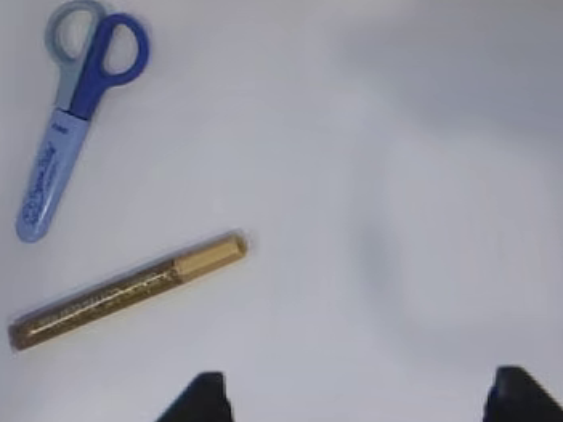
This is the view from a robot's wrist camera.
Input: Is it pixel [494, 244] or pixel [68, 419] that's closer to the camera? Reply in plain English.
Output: Closer: pixel [494, 244]
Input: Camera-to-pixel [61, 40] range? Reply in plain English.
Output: Somewhere near 16.3 in.
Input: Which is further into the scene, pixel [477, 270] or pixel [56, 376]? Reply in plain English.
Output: Probably pixel [56, 376].
